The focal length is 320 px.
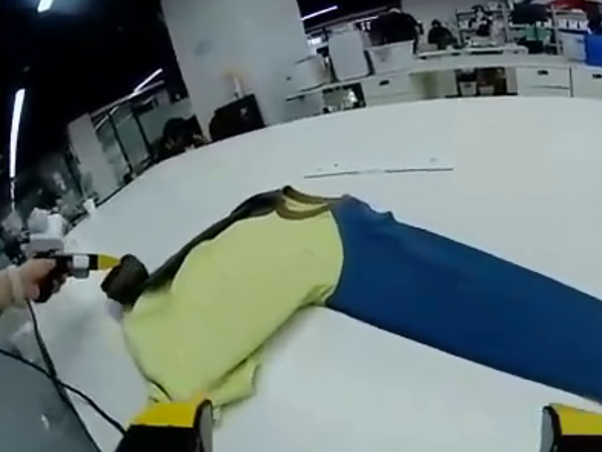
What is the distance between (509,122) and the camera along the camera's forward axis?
0.584 metres

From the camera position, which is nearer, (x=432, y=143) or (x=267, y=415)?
(x=267, y=415)

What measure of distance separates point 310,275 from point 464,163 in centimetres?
32.2

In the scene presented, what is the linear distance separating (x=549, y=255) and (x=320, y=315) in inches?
9.00

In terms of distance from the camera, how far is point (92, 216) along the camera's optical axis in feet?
4.457

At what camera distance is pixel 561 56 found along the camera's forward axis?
1767 mm

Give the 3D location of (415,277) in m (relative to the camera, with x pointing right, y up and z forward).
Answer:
(0.105, -0.048, 0.284)

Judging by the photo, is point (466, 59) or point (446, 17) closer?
point (466, 59)

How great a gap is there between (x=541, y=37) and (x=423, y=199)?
560.1 cm

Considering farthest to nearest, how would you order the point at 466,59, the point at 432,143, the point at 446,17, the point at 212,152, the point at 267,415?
the point at 446,17 > the point at 466,59 > the point at 212,152 > the point at 432,143 > the point at 267,415

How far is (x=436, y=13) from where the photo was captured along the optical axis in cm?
458.1

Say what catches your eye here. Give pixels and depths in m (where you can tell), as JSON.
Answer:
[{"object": "black cable", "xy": [60, 383]}, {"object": "collar", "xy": [294, 202], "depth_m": 0.522}, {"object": "white pillar", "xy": [238, 33], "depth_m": 2.508}]

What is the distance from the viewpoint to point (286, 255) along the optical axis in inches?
15.56

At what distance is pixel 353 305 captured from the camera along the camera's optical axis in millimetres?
283

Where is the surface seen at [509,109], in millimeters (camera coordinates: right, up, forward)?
(511, 314, 668)

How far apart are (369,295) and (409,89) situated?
222.9cm

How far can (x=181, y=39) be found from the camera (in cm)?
282.8

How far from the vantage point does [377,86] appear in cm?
221.7
